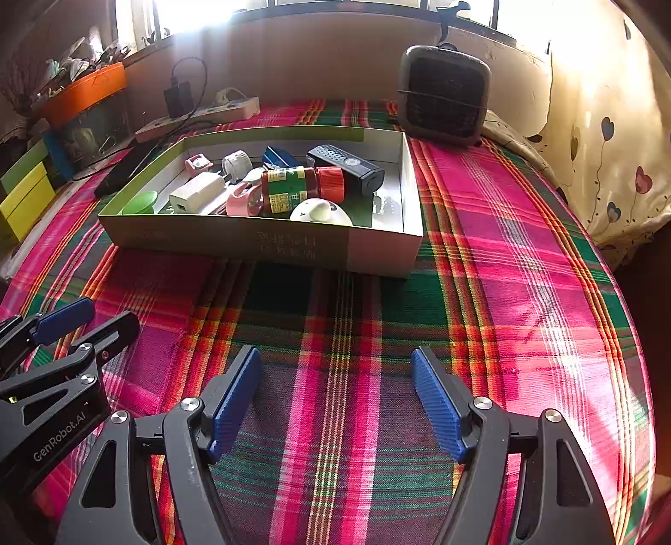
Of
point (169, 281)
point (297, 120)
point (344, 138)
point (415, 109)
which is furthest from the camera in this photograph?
point (297, 120)

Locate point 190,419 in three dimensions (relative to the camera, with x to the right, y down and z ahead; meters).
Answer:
(-0.043, 0.043, 0.060)

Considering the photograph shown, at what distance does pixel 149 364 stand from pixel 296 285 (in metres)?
0.099

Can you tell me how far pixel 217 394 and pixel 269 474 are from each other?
0.158 ft

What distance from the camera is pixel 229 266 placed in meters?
0.159

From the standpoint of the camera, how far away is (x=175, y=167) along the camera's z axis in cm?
23.7

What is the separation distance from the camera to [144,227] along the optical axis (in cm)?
14.9

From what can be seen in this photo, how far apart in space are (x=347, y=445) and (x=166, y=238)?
0.167 meters

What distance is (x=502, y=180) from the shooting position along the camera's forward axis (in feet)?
0.822

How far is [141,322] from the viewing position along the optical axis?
0.428ft

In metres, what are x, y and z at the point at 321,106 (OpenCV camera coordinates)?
(-0.024, -0.299, 0.407)

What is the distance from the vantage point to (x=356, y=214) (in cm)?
18.9

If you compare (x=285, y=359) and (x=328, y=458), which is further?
(x=285, y=359)

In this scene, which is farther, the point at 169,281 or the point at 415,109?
the point at 415,109

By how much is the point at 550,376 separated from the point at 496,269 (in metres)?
0.082

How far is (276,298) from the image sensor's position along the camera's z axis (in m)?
0.144

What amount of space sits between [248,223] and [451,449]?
0.447ft

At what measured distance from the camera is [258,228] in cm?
13.7

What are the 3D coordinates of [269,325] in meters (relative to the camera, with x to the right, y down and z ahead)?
(-0.035, 0.027, 0.133)

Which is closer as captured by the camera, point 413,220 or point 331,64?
point 413,220

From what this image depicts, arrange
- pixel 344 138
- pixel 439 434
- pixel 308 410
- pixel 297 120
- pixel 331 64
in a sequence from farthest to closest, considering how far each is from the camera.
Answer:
pixel 331 64, pixel 297 120, pixel 344 138, pixel 308 410, pixel 439 434

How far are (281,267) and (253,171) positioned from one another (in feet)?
0.292

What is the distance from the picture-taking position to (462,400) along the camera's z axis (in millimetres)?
72
